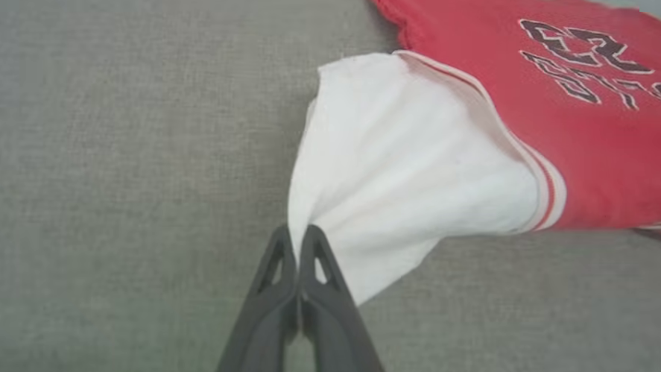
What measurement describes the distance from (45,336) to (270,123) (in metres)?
0.15

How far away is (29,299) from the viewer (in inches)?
5.59

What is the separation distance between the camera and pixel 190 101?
0.21 meters

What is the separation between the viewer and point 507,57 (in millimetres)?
266

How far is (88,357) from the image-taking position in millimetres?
137

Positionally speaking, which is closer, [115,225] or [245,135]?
[115,225]

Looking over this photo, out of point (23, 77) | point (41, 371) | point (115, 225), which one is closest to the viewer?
point (41, 371)

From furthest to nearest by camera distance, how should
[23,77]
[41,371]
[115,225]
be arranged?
[23,77]
[115,225]
[41,371]

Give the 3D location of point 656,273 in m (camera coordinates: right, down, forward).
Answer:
(0.187, 0.051, 0.213)

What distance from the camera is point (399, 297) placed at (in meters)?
0.17

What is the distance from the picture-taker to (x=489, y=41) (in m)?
0.28

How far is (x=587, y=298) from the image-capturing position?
0.20 metres

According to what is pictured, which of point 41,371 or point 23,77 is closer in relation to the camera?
point 41,371

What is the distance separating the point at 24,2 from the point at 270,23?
0.17 metres

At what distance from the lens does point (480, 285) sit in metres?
0.18

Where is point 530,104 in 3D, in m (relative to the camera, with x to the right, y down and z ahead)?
(0.121, -0.049, 0.230)

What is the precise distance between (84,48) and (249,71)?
0.10 m

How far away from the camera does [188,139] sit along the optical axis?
19.5 cm

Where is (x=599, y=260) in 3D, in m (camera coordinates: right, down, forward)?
(0.150, 0.042, 0.208)

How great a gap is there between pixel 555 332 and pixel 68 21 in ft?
1.13

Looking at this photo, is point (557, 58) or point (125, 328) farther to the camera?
point (557, 58)

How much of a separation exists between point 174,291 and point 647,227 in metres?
0.26

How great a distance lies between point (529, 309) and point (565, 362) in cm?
2.9
